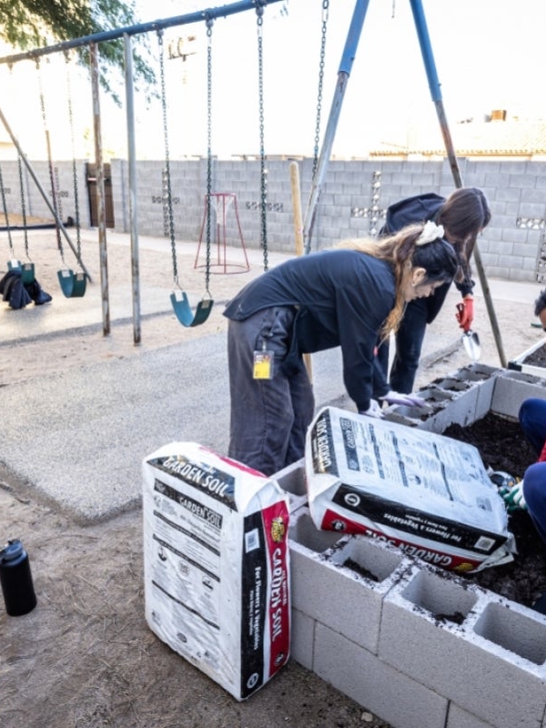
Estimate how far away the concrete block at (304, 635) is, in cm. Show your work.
Edge pixels: (304, 613), (301, 665)
Real size ~ 16.2 cm
Size in the image = sqrt((304 - 301)**2 + (665 - 613)**2) = 52 px
Focal length ~ 570 px
Depth = focal length * real size / size in the image = 570 * 16.2 / 52 = 177.6 cm
